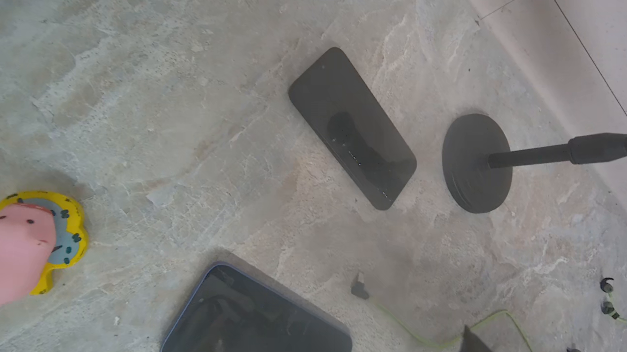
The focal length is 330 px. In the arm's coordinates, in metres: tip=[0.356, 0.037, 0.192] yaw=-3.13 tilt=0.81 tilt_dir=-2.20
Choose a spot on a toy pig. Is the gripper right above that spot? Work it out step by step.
Toy pig: at (9, 251)
Where the gripper would land: (224, 262)
Error right in the picture ≈ -0.108 m
Error up in the picture ≈ 0.017 m
Picture right, in the arm's axes = (cos(yaw), sin(yaw)) = (cos(-3.13), sin(-3.13)) = (-1.000, -0.012)
Picture up, in the arm's axes = (-sin(yaw), cos(yaw)) = (0.012, -1.000)
Move = error right × picture right + error up × picture up = -0.108 × (-1.000, -0.012) + 0.017 × (0.012, -1.000) = (0.108, -0.016) m
Goal = tip + move = (0.356, 0.037) + (0.108, -0.016) = (0.464, 0.021) m
Distance to move = √(0.108² + (-0.016)²) = 0.109 m
Lined up (within 0.02 m)? 0.109 ≥ 0.02, so no
